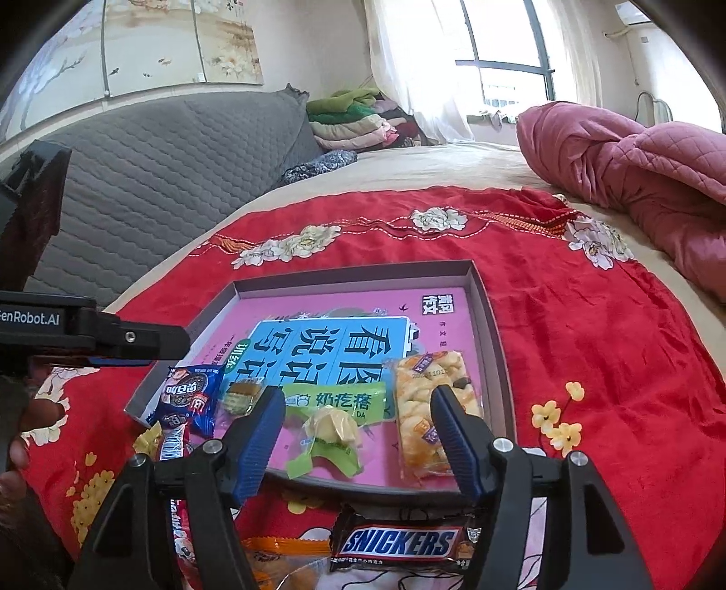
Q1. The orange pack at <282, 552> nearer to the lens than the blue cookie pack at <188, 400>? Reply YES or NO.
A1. YES

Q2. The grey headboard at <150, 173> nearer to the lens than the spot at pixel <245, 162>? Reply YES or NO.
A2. YES

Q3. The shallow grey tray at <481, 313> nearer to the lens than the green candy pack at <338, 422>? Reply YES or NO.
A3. NO

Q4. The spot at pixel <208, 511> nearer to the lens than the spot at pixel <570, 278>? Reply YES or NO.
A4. YES

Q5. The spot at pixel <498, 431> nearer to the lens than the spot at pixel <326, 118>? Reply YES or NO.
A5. YES

